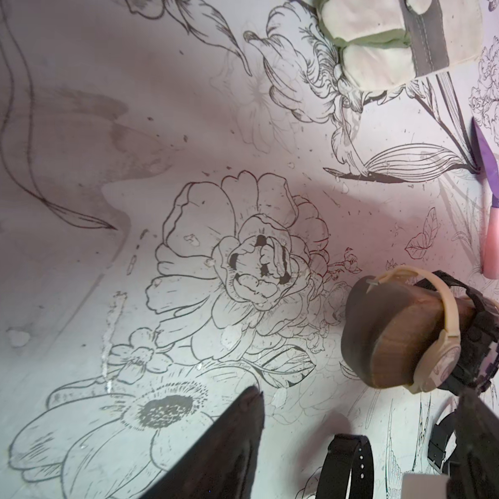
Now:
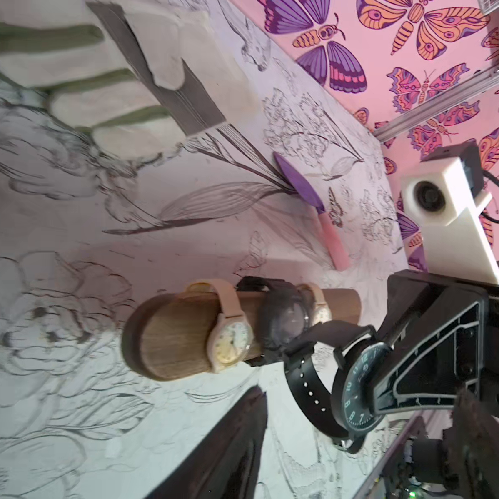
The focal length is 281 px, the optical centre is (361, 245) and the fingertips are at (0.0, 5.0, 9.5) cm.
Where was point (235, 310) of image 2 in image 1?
[455, 329]
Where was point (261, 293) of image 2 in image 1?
[469, 310]
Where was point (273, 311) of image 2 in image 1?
[482, 340]
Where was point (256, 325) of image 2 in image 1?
[461, 351]
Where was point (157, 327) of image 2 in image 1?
[392, 330]
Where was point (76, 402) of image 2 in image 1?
[265, 343]
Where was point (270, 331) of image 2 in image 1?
[476, 365]
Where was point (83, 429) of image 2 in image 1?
[264, 371]
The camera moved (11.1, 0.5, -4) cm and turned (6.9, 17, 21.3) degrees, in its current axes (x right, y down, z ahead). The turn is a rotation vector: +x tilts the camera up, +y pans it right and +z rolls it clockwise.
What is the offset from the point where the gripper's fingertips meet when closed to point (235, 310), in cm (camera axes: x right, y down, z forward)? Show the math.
Same point in image 1: (455, 329)
Lens distortion: small
Without the rotation = (455, 329) rotated by (-6.9, -17, -21.3) degrees = (401, 335)
Shift in x = 401 - 235 = 166 px
Pixels from centre = 401 - 361 = 40 px
Depth = (focal length · move right - pixels from centre · move ahead) / shift = (281 · 11.1 - 40 · (-4)) / 166 = (3119.1 - (-160)) / 166 = 3279.1 / 166 = 19.8 cm
Right of the camera ≈ -8.9 cm
Down from the camera ≈ 4.3 cm
From the fingertips = (right, down, depth) - fingertips = (-8.9, 4.3, 19.8) - (0.0, 5.0, 9.5) = (-8.9, -0.7, 10.3) cm
Between the fingers? no
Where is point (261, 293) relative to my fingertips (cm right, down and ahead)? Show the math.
Same point in image 1: (469, 310)
Lens distortion: small
Without the rotation = (469, 310) rotated by (-6.9, -17, -21.3) degrees = (405, 313)
Shift in x = 405 - 261 = 144 px
Pixels from centre = 405 - 361 = 44 px
Depth = (focal length · move right - pixels from centre · move ahead) / shift = (281 · 11.1 - 44 · (-4)) / 144 = (3119.1 - (-176)) / 144 = 3295.1 / 144 = 22.9 cm
Right of the camera ≈ -8.1 cm
Down from the camera ≈ 3.7 cm
From the fingertips = (right, down, depth) - fingertips = (-8.1, 3.7, 22.9) - (0.0, 5.0, 9.5) = (-8.1, -1.3, 13.4) cm
Between the fingers? no
